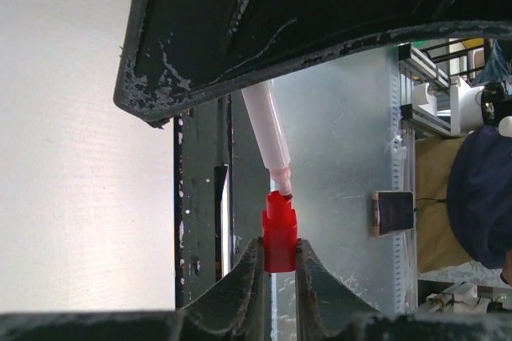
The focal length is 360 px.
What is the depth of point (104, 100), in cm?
28.3
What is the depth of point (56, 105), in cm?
25.7
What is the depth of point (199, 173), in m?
0.349
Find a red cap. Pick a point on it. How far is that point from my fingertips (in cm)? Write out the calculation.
Where the fingertips would meet: pixel (281, 245), depth ≈ 14.9 cm
Red cap: pixel (279, 221), depth ≈ 13.0 cm
Forward = object depth - fingertip depth = 13.0 - 14.9 = -1.9 cm
Right of the fingertips ≈ 0.0 cm
Down from the fingertips ≈ -1.1 cm
Total distance = √(forward² + right² + down²) = √((-1.9)² + 0.0² + (-1.1)²) = 2.2 cm
